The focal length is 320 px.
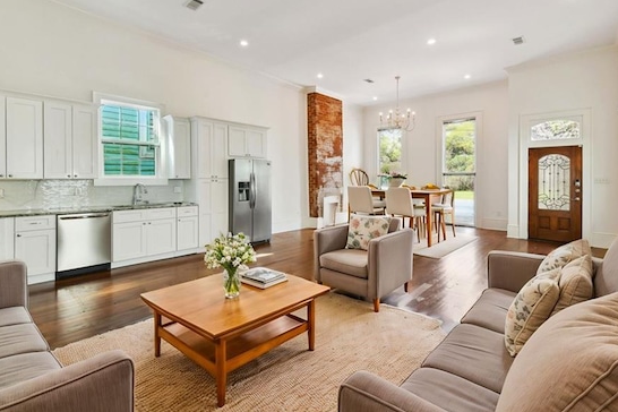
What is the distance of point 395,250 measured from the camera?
2.99 m

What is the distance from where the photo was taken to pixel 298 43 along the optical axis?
5029mm

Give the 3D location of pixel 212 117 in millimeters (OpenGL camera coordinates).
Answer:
(-1754, 1632, -5784)

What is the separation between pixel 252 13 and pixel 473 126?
5603mm

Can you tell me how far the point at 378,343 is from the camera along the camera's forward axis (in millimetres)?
2339

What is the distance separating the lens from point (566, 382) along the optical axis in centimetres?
73

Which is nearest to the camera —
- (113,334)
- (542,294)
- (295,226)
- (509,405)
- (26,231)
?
(509,405)

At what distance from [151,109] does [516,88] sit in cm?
653

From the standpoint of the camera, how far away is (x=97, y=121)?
4.41 meters

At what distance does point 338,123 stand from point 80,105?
17.8 ft

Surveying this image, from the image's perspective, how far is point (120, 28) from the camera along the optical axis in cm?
459

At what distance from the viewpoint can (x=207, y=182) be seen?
5264 mm

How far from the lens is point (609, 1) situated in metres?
3.62

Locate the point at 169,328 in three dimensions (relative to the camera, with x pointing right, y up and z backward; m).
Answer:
(-0.93, -0.82, -2.20)

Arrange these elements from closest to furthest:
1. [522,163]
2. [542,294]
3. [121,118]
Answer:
[542,294] → [121,118] → [522,163]

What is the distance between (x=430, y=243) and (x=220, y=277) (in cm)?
390

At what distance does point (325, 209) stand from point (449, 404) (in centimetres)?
662

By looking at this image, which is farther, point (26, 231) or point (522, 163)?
point (522, 163)

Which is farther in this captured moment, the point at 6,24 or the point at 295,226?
the point at 295,226

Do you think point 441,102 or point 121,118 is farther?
point 441,102

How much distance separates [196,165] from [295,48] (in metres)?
2.55

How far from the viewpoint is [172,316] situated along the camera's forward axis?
194 cm

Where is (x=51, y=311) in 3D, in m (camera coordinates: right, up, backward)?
(-2.33, -0.95, -3.01)
